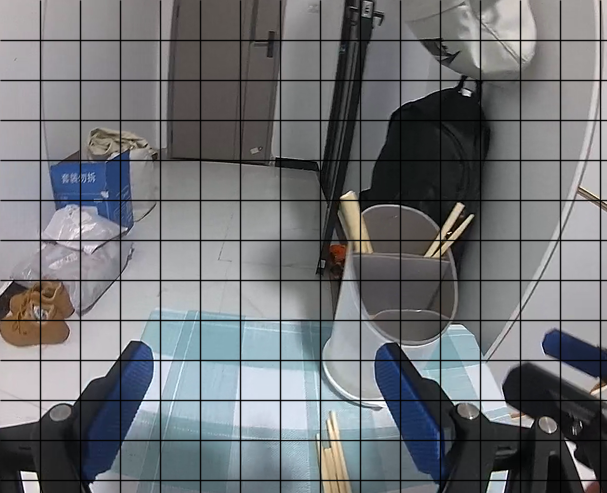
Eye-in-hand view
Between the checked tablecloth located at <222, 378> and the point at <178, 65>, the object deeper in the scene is the point at <178, 65>.
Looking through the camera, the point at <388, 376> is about 10 cm away.
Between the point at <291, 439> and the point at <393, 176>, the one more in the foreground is the point at <291, 439>.
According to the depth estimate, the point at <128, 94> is 160 cm from the camera.
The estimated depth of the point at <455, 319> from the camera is 54 cm.
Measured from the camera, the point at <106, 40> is 115 cm away.
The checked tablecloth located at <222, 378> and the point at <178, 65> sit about 246 cm from each other.
